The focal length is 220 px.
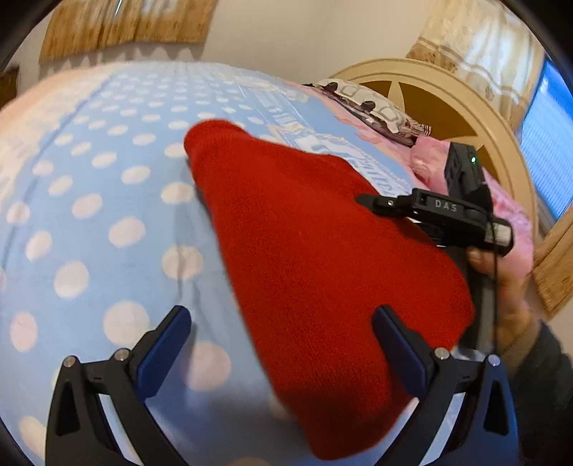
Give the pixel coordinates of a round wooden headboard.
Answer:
(494,118)

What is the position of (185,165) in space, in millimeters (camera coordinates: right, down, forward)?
(-98, -83, 203)

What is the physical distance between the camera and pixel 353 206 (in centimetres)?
18.5

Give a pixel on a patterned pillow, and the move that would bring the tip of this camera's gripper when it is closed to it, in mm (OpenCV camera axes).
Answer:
(372, 108), offset (417, -648, 649)

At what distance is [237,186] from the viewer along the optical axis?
14.1 centimetres

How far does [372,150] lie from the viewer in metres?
0.509

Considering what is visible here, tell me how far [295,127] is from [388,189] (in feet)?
0.705

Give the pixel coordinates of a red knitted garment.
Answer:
[308, 258]

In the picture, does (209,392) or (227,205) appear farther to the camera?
(227,205)

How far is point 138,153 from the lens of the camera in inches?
7.54

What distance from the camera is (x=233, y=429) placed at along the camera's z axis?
0.085 meters

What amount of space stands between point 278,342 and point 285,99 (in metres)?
0.641

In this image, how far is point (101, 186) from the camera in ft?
0.485

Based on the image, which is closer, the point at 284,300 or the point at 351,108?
the point at 284,300

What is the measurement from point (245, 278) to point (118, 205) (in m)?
0.129

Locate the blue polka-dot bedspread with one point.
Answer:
[90, 201]

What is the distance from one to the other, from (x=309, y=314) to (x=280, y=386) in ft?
0.145

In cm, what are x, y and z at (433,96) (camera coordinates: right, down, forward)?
(80.2, -77.2, 73.3)

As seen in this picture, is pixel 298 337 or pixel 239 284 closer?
pixel 298 337

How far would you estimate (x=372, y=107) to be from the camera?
783 millimetres

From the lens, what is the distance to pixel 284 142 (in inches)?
12.55
